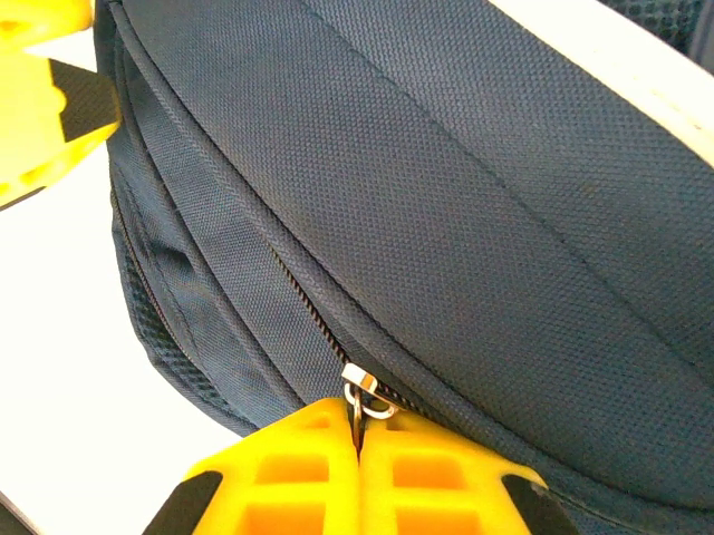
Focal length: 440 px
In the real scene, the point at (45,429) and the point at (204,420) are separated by 12.4 cm, point to point.
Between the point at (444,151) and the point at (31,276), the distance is 29.4 cm.
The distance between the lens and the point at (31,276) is 27.4 cm.
